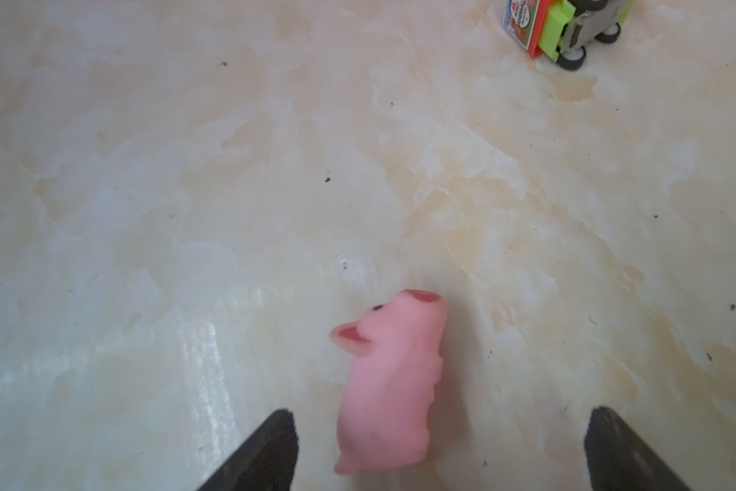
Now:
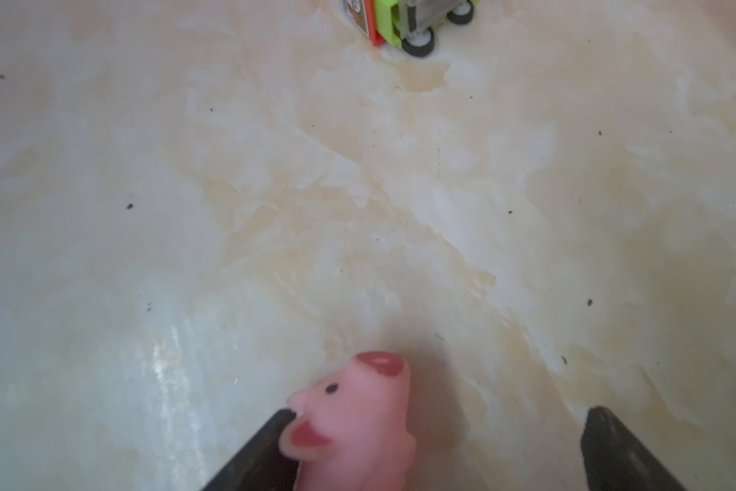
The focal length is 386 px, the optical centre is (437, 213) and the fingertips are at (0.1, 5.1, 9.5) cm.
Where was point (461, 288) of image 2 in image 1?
[612, 280]
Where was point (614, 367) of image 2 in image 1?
out of view
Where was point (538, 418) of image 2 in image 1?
[685, 407]
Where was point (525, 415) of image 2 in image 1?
[673, 402]
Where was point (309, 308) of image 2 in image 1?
[478, 282]
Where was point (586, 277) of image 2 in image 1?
[728, 283]
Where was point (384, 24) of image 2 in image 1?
[549, 40]
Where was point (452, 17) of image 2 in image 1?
[601, 37]
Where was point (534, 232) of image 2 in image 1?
[678, 237]
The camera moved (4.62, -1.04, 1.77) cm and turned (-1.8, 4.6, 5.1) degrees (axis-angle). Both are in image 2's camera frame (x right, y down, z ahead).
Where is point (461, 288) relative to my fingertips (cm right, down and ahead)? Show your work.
Match in image 1: (612, 280)
Lens distortion: small
With the camera's turn undone = (612, 280) rotated by (1.8, -4.6, -5.1) degrees = (580, 252)
Parallax in x = 580 - 461 = 119 px
Pixels from centre = 580 - 437 = 143 px
Depth = (focal length · move right - pixels from centre · move ahead) / parallax = (386 · 4.62 - 143 · 1.77) / 119 = (1783.32 - 253.11) / 119 = 1530.21 / 119 = 12.9 cm
Right of the camera = (x - centre x) · depth / focal length = (461 - 437) · 12.9 / 386 = 0.8 cm
Down from the camera = (y - centre y) · depth / focal length = (288 - 213) · 12.9 / 386 = 2.5 cm
Offset = (right, down, depth) - fingertips = (0.8, 2.5, 12.9) - (0.1, 5.1, 9.5) = (0.7, -2.6, 3.4) cm
Is that point where the fingertips would close? no
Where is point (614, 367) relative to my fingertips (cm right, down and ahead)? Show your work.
Match in image 1: out of view, so can't triangulate
Depth by eye ≈ 12.7 cm
Right of the camera ≈ 5.8 cm
Down from the camera ≈ 4.7 cm
Offset = (right, down, depth) - fingertips = (5.8, 4.7, 12.7) - (0.1, 5.1, 9.5) = (5.7, -0.4, 3.2) cm
Is that point where the fingertips would close? no
